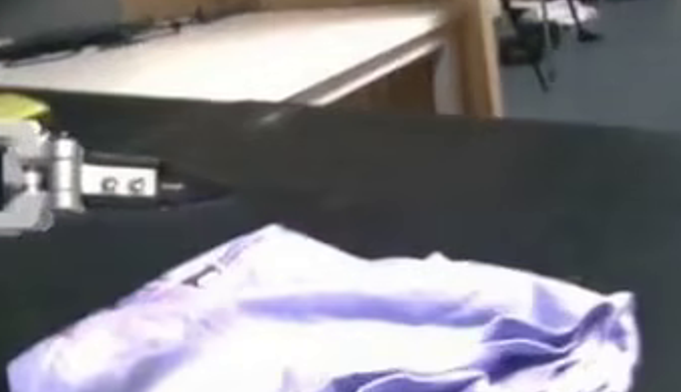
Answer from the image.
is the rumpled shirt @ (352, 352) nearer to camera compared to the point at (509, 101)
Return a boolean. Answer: true
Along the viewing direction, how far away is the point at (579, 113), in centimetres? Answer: 289.5 cm
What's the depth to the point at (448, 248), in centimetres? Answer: 44.7 cm
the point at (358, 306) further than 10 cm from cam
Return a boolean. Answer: true
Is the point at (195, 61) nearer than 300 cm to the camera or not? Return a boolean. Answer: true
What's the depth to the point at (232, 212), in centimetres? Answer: 57.8 cm
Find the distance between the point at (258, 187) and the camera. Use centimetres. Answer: 61.4 cm
